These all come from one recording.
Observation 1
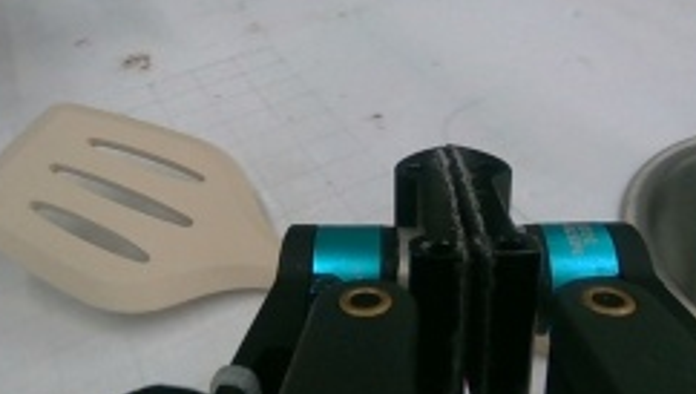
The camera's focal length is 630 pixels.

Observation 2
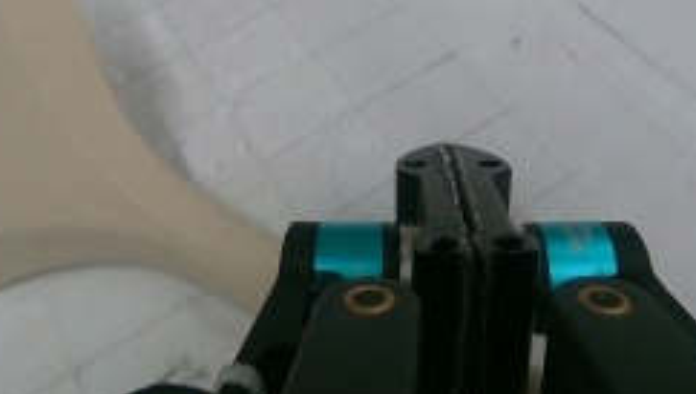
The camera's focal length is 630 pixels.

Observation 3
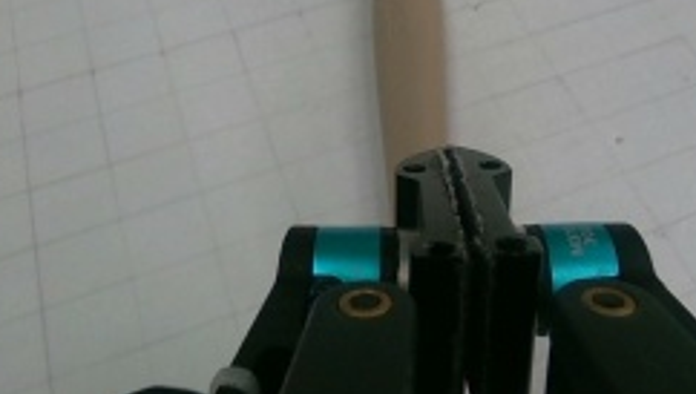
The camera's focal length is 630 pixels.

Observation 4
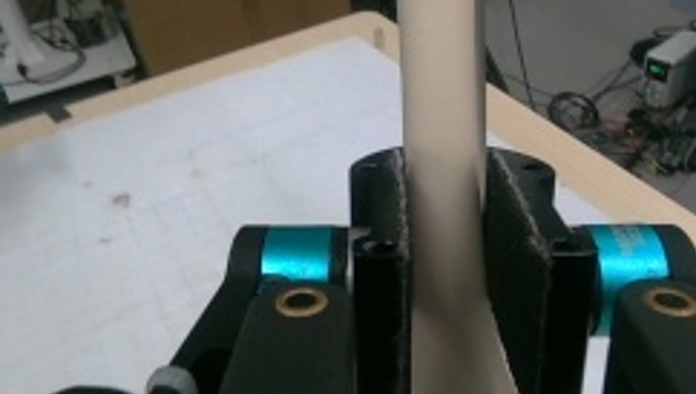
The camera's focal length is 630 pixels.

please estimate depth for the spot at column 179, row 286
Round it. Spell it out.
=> nineteen inches
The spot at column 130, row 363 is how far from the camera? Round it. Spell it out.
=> seventeen inches
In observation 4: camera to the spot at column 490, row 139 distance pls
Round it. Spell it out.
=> twenty-four inches
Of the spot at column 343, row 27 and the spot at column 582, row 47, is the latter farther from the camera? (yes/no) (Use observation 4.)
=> yes
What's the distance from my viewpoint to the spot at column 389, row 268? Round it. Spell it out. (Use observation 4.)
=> three inches
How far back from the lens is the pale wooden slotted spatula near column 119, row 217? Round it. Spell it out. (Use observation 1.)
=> nine inches
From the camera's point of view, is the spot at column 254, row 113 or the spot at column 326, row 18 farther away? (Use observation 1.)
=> the spot at column 326, row 18
